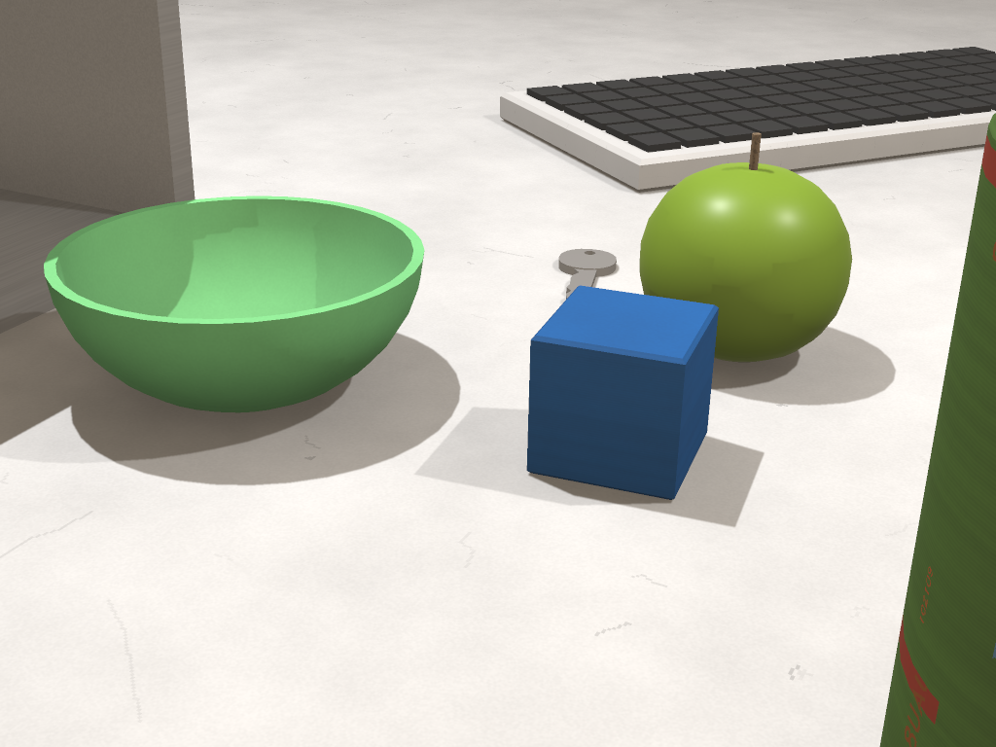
<question>From this vantage point, how far off is the cube at (x=621, y=390)?
[A] 308mm [B] 166mm</question>
<answer>[A]</answer>
<question>Say which is nearer to the lens: the bowl at (x=236, y=280) or the keyboard at (x=769, y=101).
[A] the keyboard [B] the bowl</question>
<answer>[B]</answer>
<question>Give the depth of the key at (x=586, y=266) relative to the camera.
[A] 939mm [B] 451mm [C] 1955mm</question>
<answer>[B]</answer>
